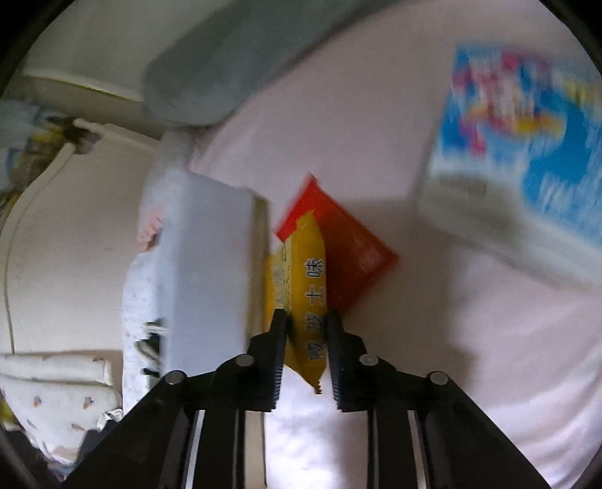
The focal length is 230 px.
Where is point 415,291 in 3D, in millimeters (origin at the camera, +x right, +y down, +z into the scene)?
(60, 18, 118)

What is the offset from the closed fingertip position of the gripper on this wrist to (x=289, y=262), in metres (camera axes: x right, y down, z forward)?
(-0.010, -0.034, 0.000)

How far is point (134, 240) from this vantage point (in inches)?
28.53

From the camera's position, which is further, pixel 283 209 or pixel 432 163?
pixel 283 209

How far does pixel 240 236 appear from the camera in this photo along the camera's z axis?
18.7 cm

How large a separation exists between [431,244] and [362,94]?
156 millimetres

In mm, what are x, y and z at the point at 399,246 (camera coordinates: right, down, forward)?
(55, -7, 129)

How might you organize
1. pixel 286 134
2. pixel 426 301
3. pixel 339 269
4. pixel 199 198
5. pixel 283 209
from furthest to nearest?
pixel 286 134
pixel 283 209
pixel 199 198
pixel 339 269
pixel 426 301

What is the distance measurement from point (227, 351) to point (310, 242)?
104 mm

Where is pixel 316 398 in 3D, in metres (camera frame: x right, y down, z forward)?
(0.008, 0.100, 0.144)

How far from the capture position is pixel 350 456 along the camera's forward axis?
11.1 cm

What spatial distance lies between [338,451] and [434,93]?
0.873 feet

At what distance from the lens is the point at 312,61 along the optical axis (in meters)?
0.258

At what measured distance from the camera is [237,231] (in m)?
0.185

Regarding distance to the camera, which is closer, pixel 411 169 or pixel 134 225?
pixel 411 169

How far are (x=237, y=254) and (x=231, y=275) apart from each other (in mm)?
18

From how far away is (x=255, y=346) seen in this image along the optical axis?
3.61 inches

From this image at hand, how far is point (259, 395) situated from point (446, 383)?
0.210ft

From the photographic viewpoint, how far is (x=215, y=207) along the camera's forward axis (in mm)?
175

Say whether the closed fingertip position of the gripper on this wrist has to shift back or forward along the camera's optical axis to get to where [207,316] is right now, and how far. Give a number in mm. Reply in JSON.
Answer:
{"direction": "forward", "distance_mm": 22}

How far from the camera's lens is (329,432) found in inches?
5.05

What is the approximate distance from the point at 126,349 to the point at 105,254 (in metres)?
0.395

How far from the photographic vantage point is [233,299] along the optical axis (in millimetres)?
170

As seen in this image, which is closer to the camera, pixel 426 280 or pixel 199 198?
pixel 426 280

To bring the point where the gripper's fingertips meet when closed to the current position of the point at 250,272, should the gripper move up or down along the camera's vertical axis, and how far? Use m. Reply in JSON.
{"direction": "up", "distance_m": 0.025}

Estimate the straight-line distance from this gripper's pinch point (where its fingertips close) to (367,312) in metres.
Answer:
0.037

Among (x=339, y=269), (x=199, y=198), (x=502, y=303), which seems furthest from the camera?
(x=199, y=198)
